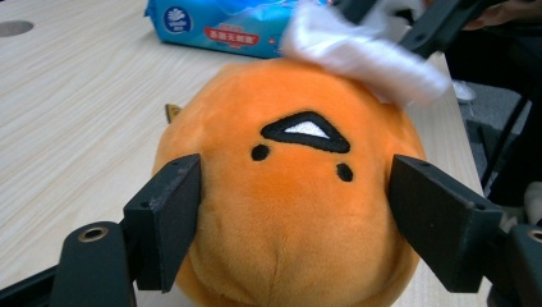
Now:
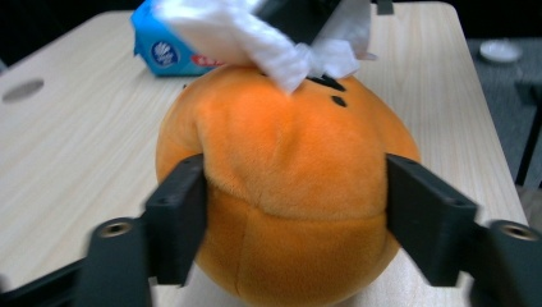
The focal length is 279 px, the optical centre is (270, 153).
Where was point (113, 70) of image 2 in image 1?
[114, 28]
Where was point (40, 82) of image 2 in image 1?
[29, 23]
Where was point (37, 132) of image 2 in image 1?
[28, 71]
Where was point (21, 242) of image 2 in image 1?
[12, 172]
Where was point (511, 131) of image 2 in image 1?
hidden
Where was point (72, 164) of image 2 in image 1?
[69, 108]
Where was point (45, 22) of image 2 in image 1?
out of view
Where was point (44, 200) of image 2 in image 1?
[38, 136]
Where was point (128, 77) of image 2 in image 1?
[131, 37]
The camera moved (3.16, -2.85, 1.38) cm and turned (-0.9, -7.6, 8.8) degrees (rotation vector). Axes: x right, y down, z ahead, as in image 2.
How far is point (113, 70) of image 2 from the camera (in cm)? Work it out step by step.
Match in image 1: (114, 28)
Lens distortion: small
With the camera's turn undone = (114, 28) rotated by (0.9, 7.6, -8.8) degrees = (142, 52)
Parallax in x = 142 − 113 = 29 px
Pixels from centre = 142 − 270 = -128 px
Depth = (focal length × move right − pixels from centre × move ahead) ÷ parallax = (279 × 3.16 − (-128) × 1.38) ÷ 29 = (881.64 − (-176.64)) ÷ 29 = 1058.28 ÷ 29 = 36.5 cm
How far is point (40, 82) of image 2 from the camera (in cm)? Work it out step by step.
Match in image 1: (29, 23)
Lens distortion: small
With the camera's turn undone = (29, 23) rotated by (0.9, 7.6, -8.8) degrees = (71, 63)
Parallax in x = 71 − 40 = 31 px
Pixels from centre = 71 − 270 = -199 px
Depth = (focal length × move right − pixels from centre × move ahead) ÷ parallax = (279 × 3.16 − (-199) × 1.38) ÷ 31 = (881.64 − (-274.62)) ÷ 31 = 1156.26 ÷ 31 = 37.3 cm
